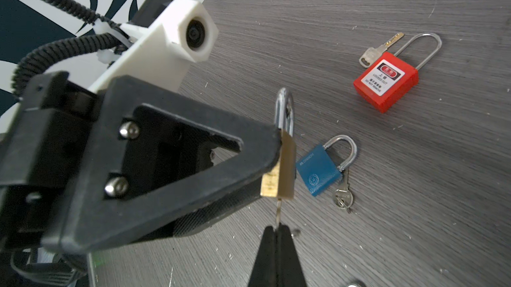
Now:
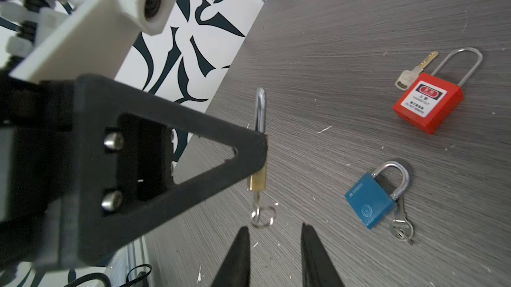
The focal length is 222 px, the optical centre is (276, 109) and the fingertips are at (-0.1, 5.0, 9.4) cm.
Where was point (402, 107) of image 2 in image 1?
[362, 84]
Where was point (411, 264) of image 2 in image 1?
[346, 229]
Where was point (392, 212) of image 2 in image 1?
[336, 182]
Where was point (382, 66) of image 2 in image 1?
[350, 40]
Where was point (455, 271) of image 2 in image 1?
[382, 237]
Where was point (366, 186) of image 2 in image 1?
[316, 157]
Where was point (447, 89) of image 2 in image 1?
[405, 71]
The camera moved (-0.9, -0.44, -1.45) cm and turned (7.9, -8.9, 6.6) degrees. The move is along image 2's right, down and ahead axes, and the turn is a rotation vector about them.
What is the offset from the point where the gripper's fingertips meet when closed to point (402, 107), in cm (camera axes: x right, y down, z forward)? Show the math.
In image 1: (362, 84)
Lens distortion: small
With the camera's turn undone = (362, 84) rotated by (-7.9, 8.9, -6.6) degrees = (401, 102)
Parallax in y = 102 − 107 = -5 px, too small to triangulate
Estimated depth ≈ 22.6 cm
Right of the camera = (x − centre x) × depth ÷ focal length = (402 − 276) × 22.6 ÷ 222 = 12.8 cm
Down from the camera = (y − centre y) × depth ÷ focal length = (107 − 109) × 22.6 ÷ 222 = -0.2 cm
From the fingertips = (right, down, depth) − fingertips = (12.8, -0.2, 22.6) − (-0.1, 5.0, 9.4) = (12.9, -5.2, 13.2) cm
Between the fingers? no
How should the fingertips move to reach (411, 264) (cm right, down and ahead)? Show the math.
In image 1: (346, 229)
Lens distortion: small
With the camera's turn undone = (346, 229) rotated by (-7.9, 8.9, -6.6) degrees = (413, 270)
Parallax in y = 270 − 264 = 6 px, too small to triangulate
Estimated depth ≈ 18.2 cm
Right of the camera ≈ 11.1 cm
Down from the camera ≈ 11.9 cm
From the fingertips = (right, down, depth) − fingertips = (11.1, 11.9, 18.2) − (-0.1, 5.0, 9.4) = (11.2, 6.9, 8.8) cm
Between the fingers? no
